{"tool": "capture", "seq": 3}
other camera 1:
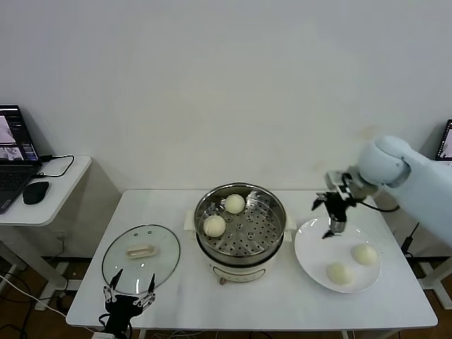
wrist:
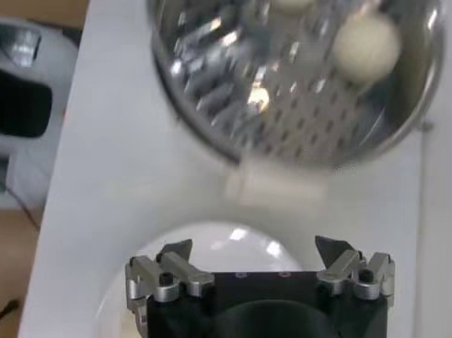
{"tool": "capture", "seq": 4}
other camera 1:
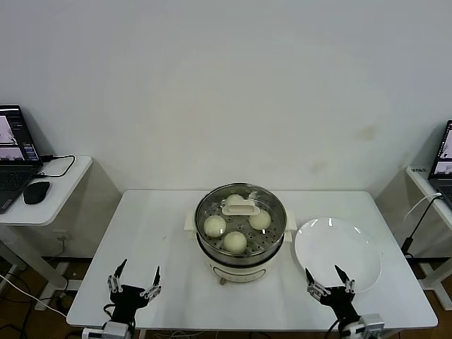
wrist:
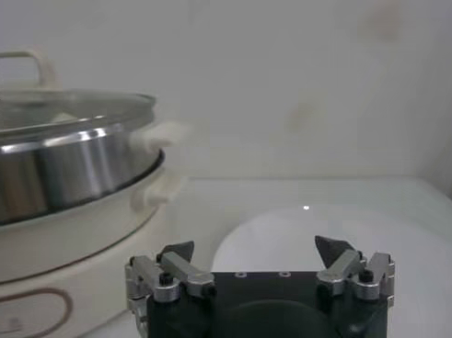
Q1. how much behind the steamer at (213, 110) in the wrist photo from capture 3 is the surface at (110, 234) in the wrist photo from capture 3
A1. 10.4 cm

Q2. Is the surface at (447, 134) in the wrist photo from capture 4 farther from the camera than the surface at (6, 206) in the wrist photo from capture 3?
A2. no

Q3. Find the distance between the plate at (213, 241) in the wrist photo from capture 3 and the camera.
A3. 44.5 cm

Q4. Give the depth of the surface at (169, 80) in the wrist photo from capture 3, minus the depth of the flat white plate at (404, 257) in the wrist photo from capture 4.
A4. -12.1 cm

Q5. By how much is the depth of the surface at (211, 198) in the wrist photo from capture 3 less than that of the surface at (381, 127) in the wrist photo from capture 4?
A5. 18.0 cm

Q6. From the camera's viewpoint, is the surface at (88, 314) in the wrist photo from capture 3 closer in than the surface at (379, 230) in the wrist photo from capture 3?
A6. yes

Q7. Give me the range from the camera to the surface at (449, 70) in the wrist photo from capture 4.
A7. 59.3 cm

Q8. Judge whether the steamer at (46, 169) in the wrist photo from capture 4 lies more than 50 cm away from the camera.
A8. no

